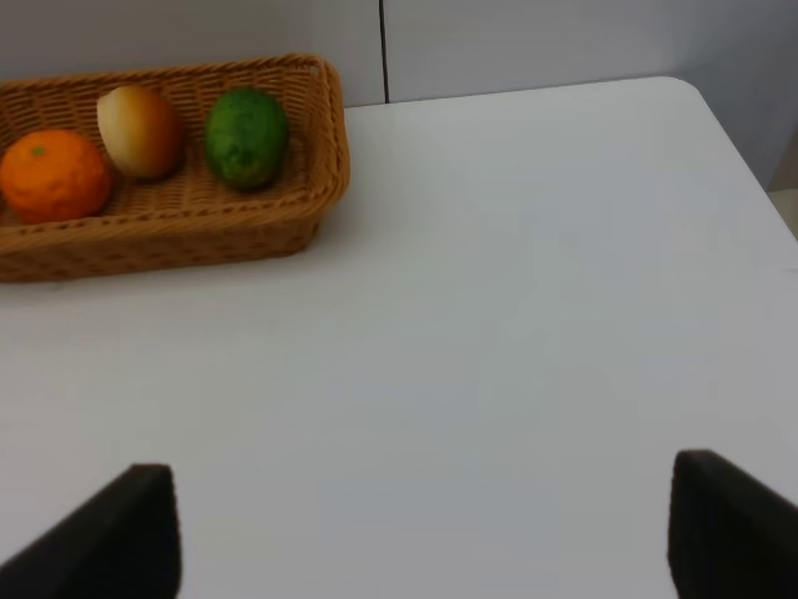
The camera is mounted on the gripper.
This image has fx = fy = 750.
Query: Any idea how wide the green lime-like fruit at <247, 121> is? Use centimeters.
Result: around 5.3 cm
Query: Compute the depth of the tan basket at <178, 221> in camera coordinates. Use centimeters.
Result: around 44.4 cm
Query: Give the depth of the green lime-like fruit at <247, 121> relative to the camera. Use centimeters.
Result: around 49.0 cm
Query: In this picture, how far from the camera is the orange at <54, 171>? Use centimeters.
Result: around 47.8 cm
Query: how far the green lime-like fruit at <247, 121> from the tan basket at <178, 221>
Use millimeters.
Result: around 89 mm
